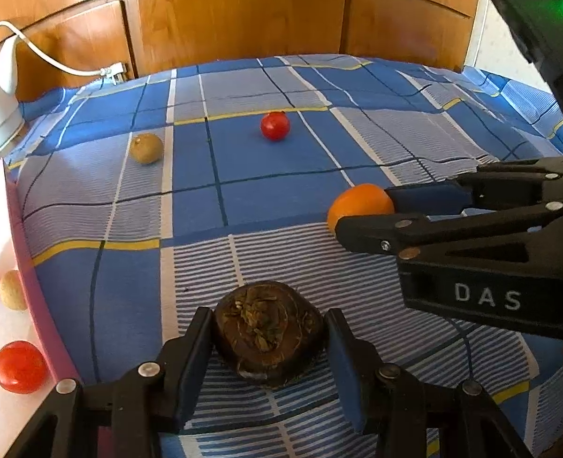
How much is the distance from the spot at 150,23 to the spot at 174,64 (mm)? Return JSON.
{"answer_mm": 91}

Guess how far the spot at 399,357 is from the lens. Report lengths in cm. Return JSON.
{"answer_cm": 11.4}

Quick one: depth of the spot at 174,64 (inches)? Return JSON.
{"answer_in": 16.3}

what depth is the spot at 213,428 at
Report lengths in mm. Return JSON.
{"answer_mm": 91}

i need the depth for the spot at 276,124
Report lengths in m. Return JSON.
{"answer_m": 0.235}

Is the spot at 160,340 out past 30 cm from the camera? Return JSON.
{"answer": false}

